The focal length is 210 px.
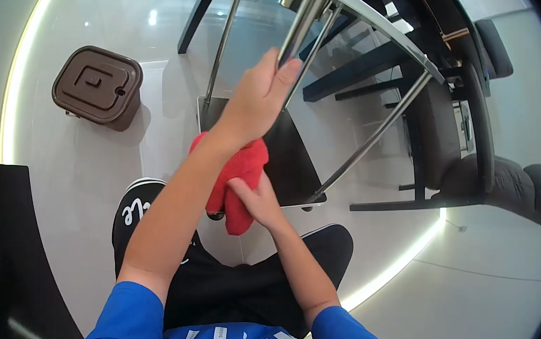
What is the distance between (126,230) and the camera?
27.8 cm

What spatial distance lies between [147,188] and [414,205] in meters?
0.887

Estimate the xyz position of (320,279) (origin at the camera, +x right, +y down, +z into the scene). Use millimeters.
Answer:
(102, 214, 371)

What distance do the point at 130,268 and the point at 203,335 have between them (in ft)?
0.506

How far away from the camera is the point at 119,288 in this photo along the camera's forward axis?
0.186 m

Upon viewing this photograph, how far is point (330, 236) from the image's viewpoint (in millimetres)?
537

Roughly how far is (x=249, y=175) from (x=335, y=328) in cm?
28.9

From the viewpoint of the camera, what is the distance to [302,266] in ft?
1.208

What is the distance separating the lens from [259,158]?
33.3 centimetres

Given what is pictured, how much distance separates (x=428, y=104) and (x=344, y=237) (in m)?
0.597

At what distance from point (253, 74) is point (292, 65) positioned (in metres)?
0.045

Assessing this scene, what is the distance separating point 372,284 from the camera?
3.604 ft

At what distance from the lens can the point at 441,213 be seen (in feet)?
6.832

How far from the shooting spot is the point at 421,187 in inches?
25.78

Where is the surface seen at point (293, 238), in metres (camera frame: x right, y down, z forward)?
(0.042, 0.123, 0.367)

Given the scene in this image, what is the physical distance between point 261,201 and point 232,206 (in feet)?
0.191

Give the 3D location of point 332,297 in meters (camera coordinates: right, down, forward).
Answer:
(0.135, 0.264, 0.373)

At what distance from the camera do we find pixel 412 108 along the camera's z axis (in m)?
0.659
